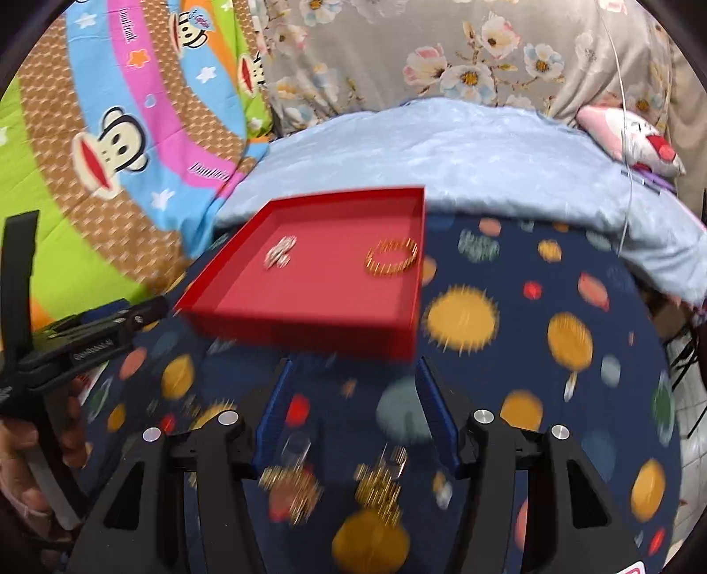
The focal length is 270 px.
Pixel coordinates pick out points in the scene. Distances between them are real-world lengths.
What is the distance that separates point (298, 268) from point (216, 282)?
106 millimetres

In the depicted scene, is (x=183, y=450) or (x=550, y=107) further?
(x=550, y=107)

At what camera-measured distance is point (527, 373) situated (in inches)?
7.10

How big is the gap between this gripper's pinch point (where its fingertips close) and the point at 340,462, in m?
0.09

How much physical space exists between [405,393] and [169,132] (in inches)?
29.56

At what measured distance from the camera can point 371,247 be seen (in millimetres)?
337

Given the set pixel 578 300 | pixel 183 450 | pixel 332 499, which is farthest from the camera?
pixel 578 300

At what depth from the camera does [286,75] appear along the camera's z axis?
0.85m

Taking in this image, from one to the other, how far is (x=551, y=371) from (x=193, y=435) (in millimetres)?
237

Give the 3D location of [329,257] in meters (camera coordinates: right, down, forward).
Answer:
(-0.032, -0.050, 0.340)

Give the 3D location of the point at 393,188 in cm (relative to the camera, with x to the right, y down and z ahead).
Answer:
(5.3, -14.9, 35.2)

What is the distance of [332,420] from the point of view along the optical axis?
188mm

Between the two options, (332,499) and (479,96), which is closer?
(332,499)

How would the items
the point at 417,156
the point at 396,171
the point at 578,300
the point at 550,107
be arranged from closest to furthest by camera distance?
the point at 578,300 < the point at 396,171 < the point at 417,156 < the point at 550,107

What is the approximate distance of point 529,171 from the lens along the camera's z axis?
1.297 feet

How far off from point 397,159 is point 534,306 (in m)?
0.39

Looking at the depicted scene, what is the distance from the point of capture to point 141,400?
0.22 m

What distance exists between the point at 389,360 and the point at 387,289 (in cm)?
8.7

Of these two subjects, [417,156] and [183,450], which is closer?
[183,450]

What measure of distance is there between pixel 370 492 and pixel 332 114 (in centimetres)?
125.9

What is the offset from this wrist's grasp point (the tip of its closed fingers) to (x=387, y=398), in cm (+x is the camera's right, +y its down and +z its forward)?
(2.3, 3.9, 6.3)

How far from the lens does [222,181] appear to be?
519 mm

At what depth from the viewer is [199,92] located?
534 mm

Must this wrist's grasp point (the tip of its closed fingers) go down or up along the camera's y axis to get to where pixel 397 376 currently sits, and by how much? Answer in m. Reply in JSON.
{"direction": "down", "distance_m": 0.025}

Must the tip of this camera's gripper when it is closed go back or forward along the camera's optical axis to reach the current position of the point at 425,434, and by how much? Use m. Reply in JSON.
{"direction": "forward", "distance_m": 0.038}

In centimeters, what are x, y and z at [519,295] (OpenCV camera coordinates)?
(16.4, -0.2, 23.9)

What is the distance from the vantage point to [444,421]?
0.254 feet
